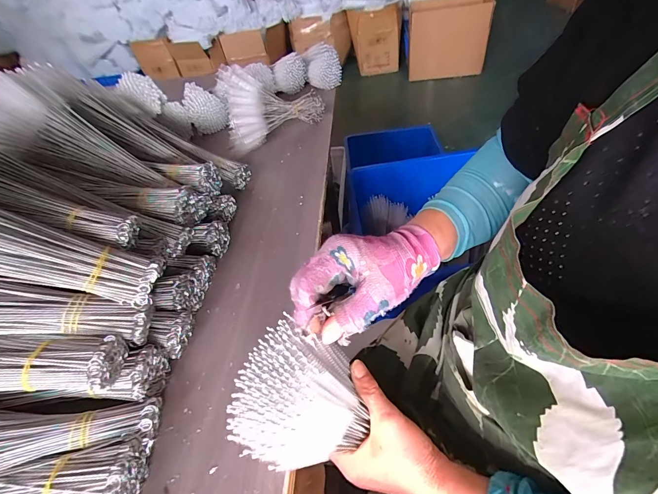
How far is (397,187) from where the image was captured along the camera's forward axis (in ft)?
3.021

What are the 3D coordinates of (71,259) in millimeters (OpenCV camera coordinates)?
(-231, 11, 302)

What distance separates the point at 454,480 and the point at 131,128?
644mm

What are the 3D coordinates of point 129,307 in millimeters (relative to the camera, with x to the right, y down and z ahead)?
(-194, 59, 326)

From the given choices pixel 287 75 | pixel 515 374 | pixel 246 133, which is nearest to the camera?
pixel 515 374

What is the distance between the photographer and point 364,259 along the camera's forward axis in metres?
0.262

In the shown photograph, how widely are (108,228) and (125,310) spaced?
0.280 ft

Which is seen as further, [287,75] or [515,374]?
[287,75]

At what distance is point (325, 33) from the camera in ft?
7.678

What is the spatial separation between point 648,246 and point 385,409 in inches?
8.72

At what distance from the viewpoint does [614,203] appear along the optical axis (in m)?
0.179

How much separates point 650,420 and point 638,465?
0.023m

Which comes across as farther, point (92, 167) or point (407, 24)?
point (407, 24)

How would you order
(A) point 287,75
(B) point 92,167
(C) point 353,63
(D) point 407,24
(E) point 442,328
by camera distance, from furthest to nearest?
1. (C) point 353,63
2. (D) point 407,24
3. (A) point 287,75
4. (B) point 92,167
5. (E) point 442,328

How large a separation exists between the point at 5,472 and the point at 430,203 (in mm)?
437

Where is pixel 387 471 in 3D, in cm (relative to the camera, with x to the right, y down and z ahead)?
(5.0, 18.9, 27.6)

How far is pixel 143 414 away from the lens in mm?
304

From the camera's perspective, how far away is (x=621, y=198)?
0.575ft

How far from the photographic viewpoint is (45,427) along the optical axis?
29.1 cm

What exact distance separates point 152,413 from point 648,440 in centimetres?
35.4

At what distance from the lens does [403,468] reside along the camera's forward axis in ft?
0.886

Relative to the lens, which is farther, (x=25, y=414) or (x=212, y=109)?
(x=212, y=109)

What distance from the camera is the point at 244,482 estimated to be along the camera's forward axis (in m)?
0.284
